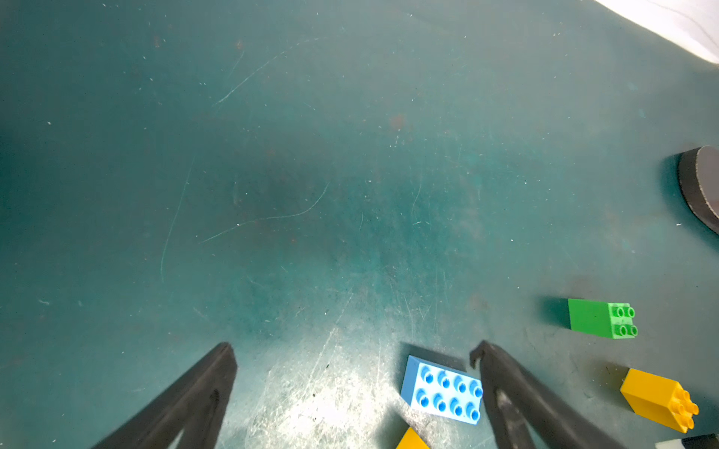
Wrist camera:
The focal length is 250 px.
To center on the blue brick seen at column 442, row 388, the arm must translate right.
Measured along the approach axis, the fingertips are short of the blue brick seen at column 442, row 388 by 2.3 inches.
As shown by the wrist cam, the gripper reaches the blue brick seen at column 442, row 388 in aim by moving down.
